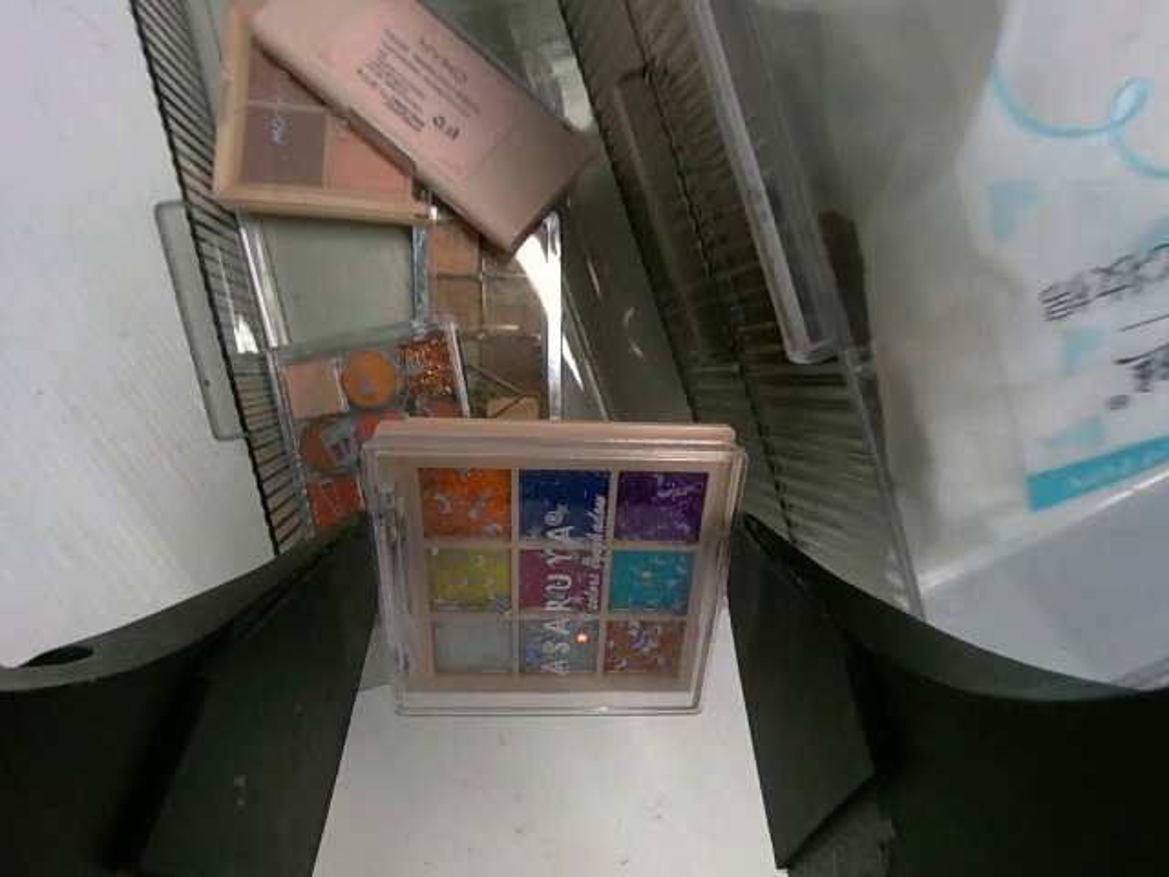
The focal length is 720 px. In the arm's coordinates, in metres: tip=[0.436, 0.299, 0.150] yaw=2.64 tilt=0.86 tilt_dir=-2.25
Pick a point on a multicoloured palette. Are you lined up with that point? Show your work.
Multicoloured palette: pixel (556, 563)
Spot straight below the gripper: (554, 528)
Error right in the picture ≈ -0.002 m
Error up in the picture ≈ -0.005 m
Picture right, in the arm's axes = (cos(yaw), sin(yaw)) = (cos(2.64), sin(2.64)) = (-0.877, 0.481)
Picture up, in the arm's axes = (-sin(yaw), cos(yaw)) = (-0.481, -0.877)
Move = error right × picture right + error up × picture up = -0.002 × (-0.877, 0.481) + (-0.005) × (-0.481, -0.877) = (0.004, 0.003) m
Goal = tip + move = (0.436, 0.299) + (0.004, 0.003) = (0.440, 0.302) m
Distance to move = √(0.004² + 0.003²) = 0.005 m
Lined up (within 0.02 m)? 0.005 < 0.02, so yes
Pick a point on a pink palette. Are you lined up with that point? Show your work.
Pink palette: pixel (421, 114)
Spot straight below the gripper: (554, 528)
Error right in the picture ≈ -0.030 m
Error up in the picture ≈ 0.117 m
Picture right, in the arm's axes = (cos(yaw), sin(yaw)) = (cos(2.64), sin(2.64)) = (-0.877, 0.481)
Picture up, in the arm's axes = (-sin(yaw), cos(yaw)) = (-0.481, -0.877)
Move = error right × picture right + error up × picture up = -0.030 × (-0.877, 0.481) + 0.117 × (-0.481, -0.877) = (-0.030, -0.117) m
Goal = tip + move = (0.436, 0.299) + (-0.030, -0.117) = (0.406, 0.182) m
Distance to move = √((-0.030)² + (-0.117)²) = 0.121 m
Lined up (within 0.02 m)? 0.121 ≥ 0.02, so no
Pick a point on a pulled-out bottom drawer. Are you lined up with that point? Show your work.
Pulled-out bottom drawer: pixel (220, 348)
Spot straight below the gripper: (554, 528)
Error right in the picture ≈ -0.086 m
Error up in the picture ≈ 0.043 m
Picture right, in the arm's axes = (cos(yaw), sin(yaw)) = (cos(2.64), sin(2.64)) = (-0.877, 0.481)
Picture up, in the arm's axes = (-sin(yaw), cos(yaw)) = (-0.481, -0.877)
Move = error right × picture right + error up × picture up = -0.086 × (-0.877, 0.481) + 0.043 × (-0.481, -0.877) = (0.055, -0.079) m
Goal = tip + move = (0.436, 0.299) + (0.055, -0.079) = (0.491, 0.220) m
Distance to move = √(0.055² + (-0.079)²) = 0.096 m
Lined up (within 0.02 m)? 0.096 ≥ 0.02, so no
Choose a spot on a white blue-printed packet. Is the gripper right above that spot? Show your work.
White blue-printed packet: pixel (1096, 293)
Spot straight below the gripper: (554, 528)
Error right in the picture ≈ 0.066 m
Error up in the picture ≈ 0.042 m
Picture right, in the arm's axes = (cos(yaw), sin(yaw)) = (cos(2.64), sin(2.64)) = (-0.877, 0.481)
Picture up, in the arm's axes = (-sin(yaw), cos(yaw)) = (-0.481, -0.877)
Move = error right × picture right + error up × picture up = 0.066 × (-0.877, 0.481) + 0.042 × (-0.481, -0.877) = (-0.078, -0.005) m
Goal = tip + move = (0.436, 0.299) + (-0.078, -0.005) = (0.358, 0.294) m
Distance to move = √((-0.078)² + (-0.005)²) = 0.078 m
Lined up (within 0.02 m)? 0.078 ≥ 0.02, so no
